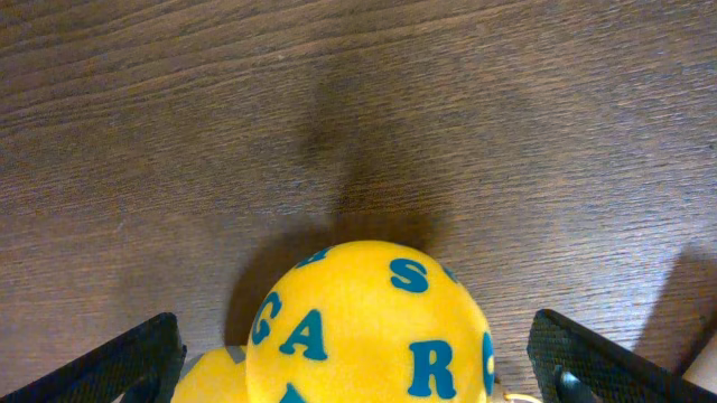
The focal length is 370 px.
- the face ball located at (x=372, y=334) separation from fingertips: 1.9 cm
